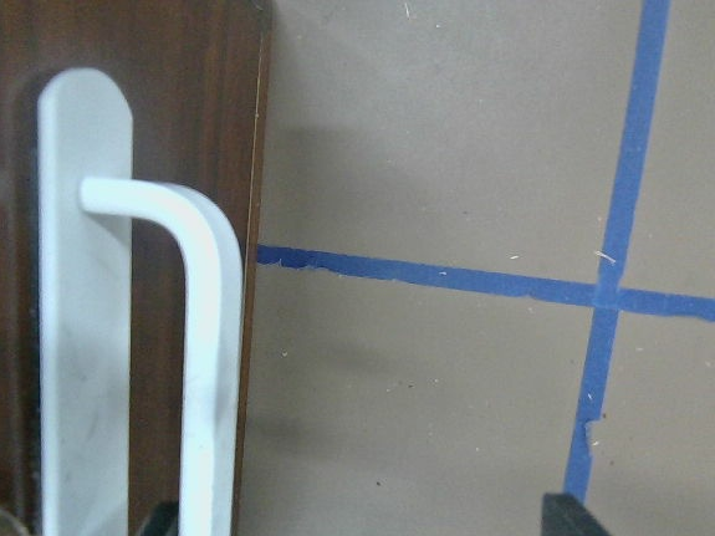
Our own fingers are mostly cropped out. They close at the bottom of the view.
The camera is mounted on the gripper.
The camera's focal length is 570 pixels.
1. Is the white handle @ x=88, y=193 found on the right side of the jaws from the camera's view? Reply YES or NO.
NO
